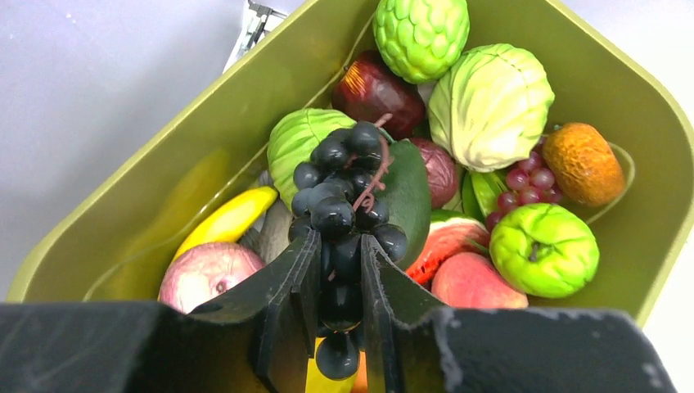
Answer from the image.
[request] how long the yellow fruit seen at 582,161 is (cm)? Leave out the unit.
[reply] 6.5
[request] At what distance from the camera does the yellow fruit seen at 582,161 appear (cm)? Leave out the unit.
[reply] 25.7
